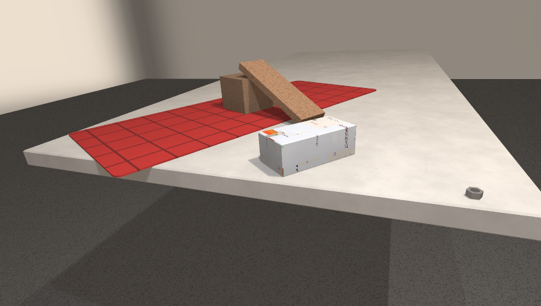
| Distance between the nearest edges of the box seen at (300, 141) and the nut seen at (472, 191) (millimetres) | 141 |
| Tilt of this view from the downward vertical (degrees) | 67 |
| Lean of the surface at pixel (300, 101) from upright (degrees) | 64 |
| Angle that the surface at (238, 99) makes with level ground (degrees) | 90 |
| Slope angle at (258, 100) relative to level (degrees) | 90 |
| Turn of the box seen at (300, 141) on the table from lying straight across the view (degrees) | 30 |
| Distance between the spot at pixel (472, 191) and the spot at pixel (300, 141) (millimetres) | 181 |
